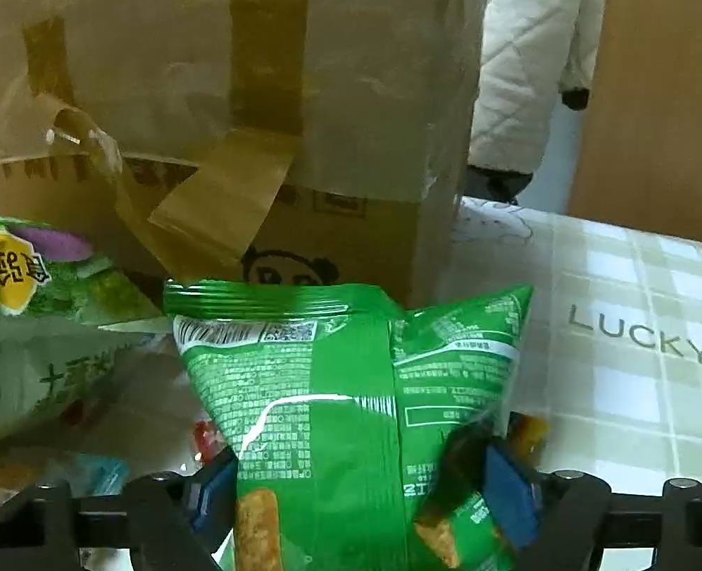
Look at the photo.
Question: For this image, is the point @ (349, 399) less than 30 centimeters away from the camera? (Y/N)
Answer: Y

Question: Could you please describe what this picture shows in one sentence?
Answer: A gripper is around a shiny green snack bag above a table with a checked covering, with a taped cardboard box behind it, another green package to the left, and a white quilted garment in the background.

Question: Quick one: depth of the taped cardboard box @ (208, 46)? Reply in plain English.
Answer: The camera is 17.8 centimeters from the taped cardboard box @ (208, 46).

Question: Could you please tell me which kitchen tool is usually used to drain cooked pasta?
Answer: A colander

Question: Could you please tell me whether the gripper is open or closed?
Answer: Partly open, around a bag

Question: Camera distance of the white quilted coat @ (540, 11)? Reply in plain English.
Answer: About 62.4 centimeters.

